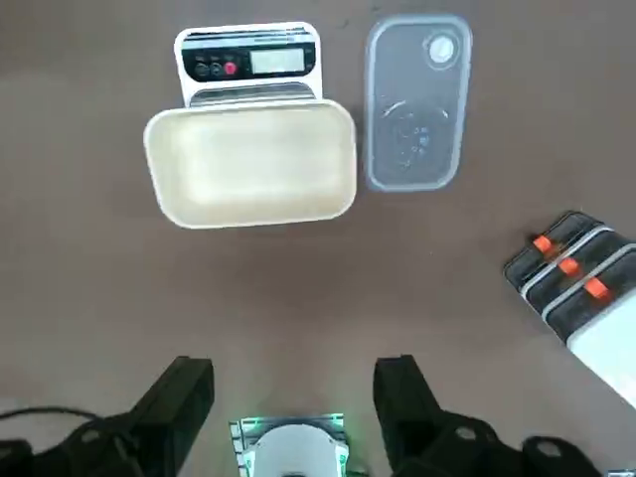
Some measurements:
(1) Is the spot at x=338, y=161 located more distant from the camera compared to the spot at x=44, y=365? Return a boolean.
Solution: false
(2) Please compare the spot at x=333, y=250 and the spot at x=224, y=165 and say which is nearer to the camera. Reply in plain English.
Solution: Out of the spot at x=333, y=250 and the spot at x=224, y=165, closest to the camera is the spot at x=224, y=165.
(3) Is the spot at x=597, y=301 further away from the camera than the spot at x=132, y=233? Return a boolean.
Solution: false
